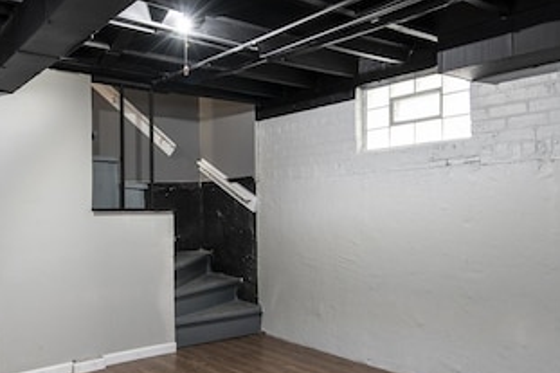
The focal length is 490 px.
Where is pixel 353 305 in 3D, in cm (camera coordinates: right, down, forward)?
(60, 101, 419)

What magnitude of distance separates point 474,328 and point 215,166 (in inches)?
140

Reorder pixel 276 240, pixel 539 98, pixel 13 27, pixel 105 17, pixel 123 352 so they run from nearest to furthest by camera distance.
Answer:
pixel 105 17
pixel 13 27
pixel 539 98
pixel 123 352
pixel 276 240

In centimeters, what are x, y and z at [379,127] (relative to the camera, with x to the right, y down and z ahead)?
(79, -48, 419)

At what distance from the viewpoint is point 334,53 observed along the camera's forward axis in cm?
401

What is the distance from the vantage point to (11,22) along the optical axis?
270cm

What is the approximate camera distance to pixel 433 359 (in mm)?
3651

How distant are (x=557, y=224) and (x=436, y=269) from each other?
827mm

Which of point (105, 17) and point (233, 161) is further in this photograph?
point (233, 161)

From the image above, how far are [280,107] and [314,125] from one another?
0.50 metres

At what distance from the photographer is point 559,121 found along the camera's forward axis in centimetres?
317

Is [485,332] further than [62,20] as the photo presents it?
Yes

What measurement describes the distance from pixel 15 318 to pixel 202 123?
3613 mm

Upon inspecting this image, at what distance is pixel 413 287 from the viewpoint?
12.4 feet

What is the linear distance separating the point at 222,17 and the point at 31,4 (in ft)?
3.47

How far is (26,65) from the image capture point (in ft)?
9.37

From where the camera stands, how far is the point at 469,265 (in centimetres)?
349

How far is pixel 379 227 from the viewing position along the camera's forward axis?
13.2 feet

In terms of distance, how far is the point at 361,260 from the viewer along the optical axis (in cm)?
416

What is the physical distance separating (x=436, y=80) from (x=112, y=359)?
337 centimetres

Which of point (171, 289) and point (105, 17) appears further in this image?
point (171, 289)

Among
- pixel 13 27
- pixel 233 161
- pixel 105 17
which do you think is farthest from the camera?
pixel 233 161

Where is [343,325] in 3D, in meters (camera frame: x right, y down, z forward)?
(0.52, 1.20, 4.26)
